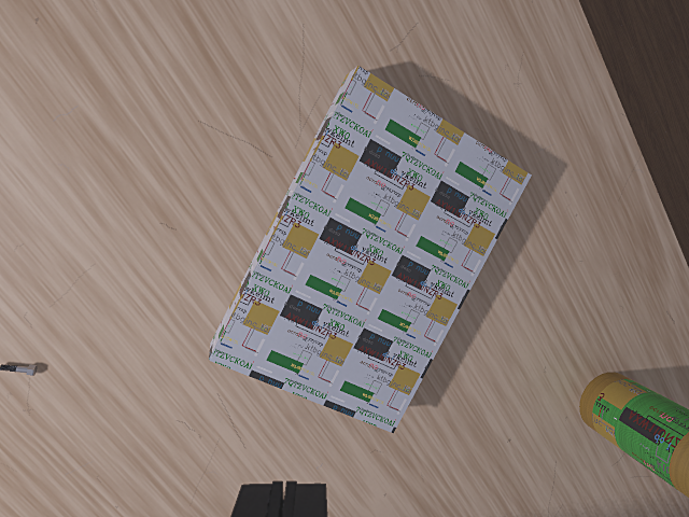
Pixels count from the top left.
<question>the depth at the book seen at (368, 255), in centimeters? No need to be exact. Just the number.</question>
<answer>31</answer>
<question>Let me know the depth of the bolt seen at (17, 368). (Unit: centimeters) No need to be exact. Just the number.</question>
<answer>30</answer>
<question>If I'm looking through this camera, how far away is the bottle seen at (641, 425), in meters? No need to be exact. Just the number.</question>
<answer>0.35</answer>
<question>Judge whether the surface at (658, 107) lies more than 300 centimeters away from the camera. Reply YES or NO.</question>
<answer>NO</answer>
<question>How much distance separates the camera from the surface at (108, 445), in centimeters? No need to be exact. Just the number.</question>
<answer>33</answer>
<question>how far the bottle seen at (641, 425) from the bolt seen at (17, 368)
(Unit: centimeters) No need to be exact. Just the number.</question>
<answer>42</answer>
